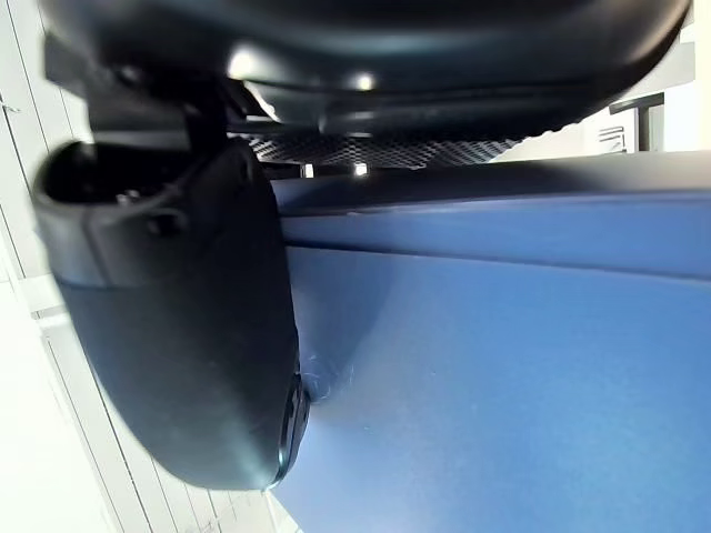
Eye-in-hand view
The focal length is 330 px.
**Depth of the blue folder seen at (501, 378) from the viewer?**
around 59mm

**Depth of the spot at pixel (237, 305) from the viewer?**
around 54mm

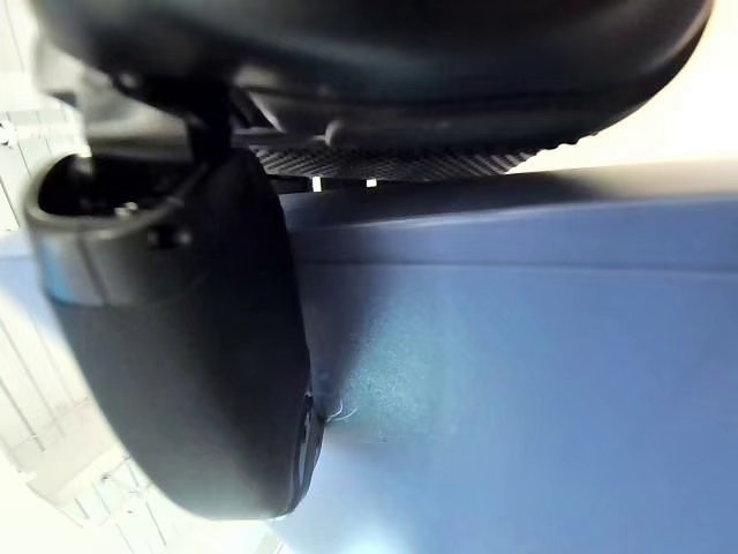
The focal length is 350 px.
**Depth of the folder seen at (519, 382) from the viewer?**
around 59mm

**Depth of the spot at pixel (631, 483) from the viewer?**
around 63mm

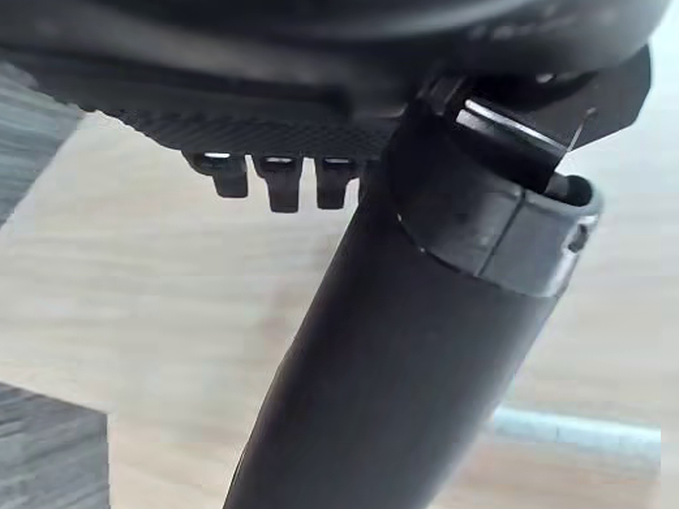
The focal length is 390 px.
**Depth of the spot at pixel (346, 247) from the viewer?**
around 57mm

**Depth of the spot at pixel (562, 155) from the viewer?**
around 52mm

